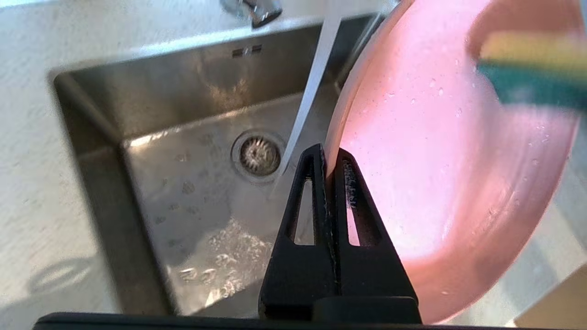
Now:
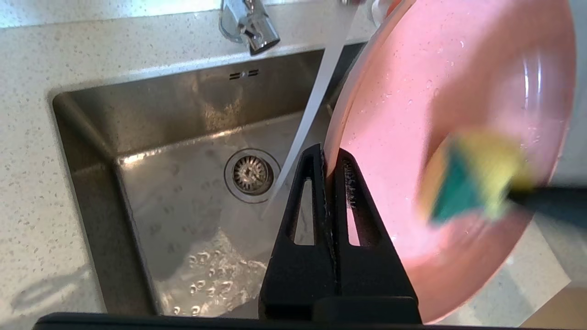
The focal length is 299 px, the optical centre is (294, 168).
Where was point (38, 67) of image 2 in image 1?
[37, 46]
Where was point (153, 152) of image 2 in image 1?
[159, 134]
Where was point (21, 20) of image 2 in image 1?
[19, 0]
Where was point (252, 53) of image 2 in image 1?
[254, 27]
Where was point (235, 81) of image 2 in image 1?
[239, 58]
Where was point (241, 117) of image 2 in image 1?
[247, 97]
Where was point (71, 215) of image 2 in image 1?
[76, 194]
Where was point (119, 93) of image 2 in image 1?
[120, 72]
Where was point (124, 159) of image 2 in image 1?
[131, 142]
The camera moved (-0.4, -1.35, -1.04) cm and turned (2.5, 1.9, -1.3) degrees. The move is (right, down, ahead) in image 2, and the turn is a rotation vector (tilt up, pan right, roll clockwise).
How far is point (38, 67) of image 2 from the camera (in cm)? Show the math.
Same point in image 1: (37, 46)
Lens distortion: small
With the camera's turn undone = (37, 46) rotated by (-2.5, -1.9, 1.3) degrees = (27, 52)
Disparity in y = 52 − 67 = -15 px
Pixels from centre = 52 − 168 = -116 px
Depth = (focal length × move down − pixels from centre × move ahead) / disparity = (299 × (-1.35) − (-116) × (-1.04)) / (-15) = (-403.65 − 120.64) / (-15) = -524.29 / (-15) = 35.0 cm
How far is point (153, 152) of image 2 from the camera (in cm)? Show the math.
Same point in image 1: (159, 134)
Lens distortion: small
With the camera's turn undone = (159, 134) rotated by (-2.5, -1.9, 1.3) degrees = (148, 144)
Disparity in y = 144 − 152 = -8 px, too small to triangulate
Depth by eye ≈ 57.5 cm
